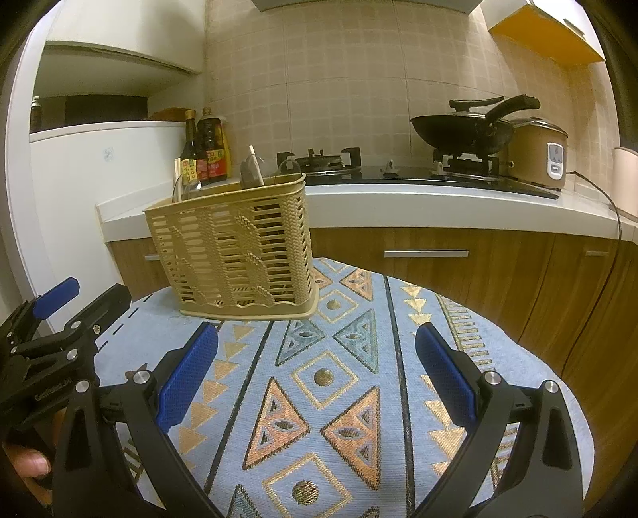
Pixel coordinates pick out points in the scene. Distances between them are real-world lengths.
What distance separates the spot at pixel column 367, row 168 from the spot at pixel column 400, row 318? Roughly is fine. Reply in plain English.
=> Just about 53 cm.
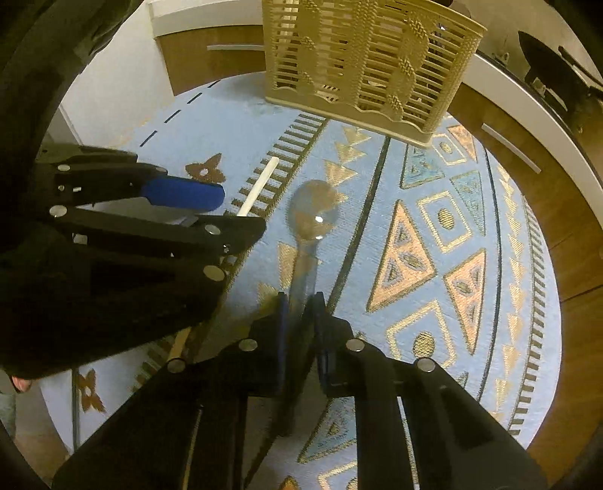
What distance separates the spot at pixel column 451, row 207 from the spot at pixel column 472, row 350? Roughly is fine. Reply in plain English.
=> Just about 12 cm.
